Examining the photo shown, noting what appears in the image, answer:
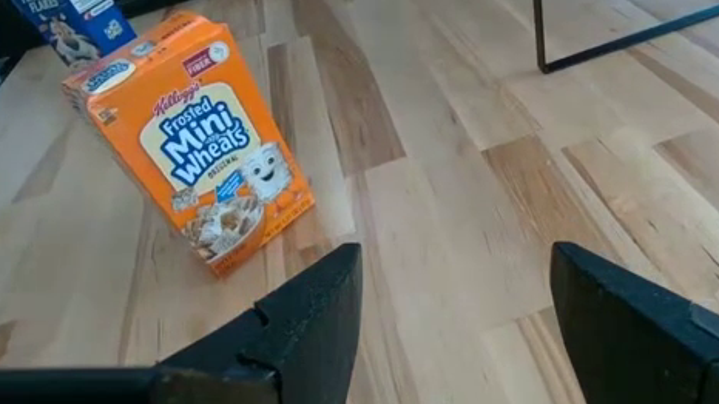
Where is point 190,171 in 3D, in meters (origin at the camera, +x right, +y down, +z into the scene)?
(-0.083, -0.015, 0.260)

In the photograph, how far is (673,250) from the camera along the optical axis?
8.92 inches

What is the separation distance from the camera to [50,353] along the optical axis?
29.8 centimetres

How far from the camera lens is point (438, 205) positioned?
0.291 m

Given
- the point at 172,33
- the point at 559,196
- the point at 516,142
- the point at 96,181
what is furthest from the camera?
the point at 96,181

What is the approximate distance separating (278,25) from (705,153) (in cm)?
43.0

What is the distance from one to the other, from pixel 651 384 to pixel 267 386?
5.0cm

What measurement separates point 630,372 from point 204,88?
0.226 metres

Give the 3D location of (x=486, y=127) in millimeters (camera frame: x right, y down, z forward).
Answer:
(86, -50, 328)

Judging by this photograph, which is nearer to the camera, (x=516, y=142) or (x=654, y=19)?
(x=516, y=142)

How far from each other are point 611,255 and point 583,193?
4.4 cm

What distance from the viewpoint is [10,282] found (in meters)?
0.352

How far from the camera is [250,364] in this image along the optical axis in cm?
6.2

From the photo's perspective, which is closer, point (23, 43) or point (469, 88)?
point (469, 88)

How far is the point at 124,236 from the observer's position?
1.163ft

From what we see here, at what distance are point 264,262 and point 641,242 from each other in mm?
204

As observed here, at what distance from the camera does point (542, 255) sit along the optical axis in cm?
24.7

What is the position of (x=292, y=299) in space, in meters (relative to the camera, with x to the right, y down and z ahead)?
(-0.010, 0.015, 0.080)

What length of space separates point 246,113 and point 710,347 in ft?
0.794

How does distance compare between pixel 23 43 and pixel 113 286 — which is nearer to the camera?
pixel 113 286

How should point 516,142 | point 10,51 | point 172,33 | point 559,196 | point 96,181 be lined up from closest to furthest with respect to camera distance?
point 172,33 → point 559,196 → point 516,142 → point 96,181 → point 10,51

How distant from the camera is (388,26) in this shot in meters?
0.472

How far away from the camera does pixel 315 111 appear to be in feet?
1.311
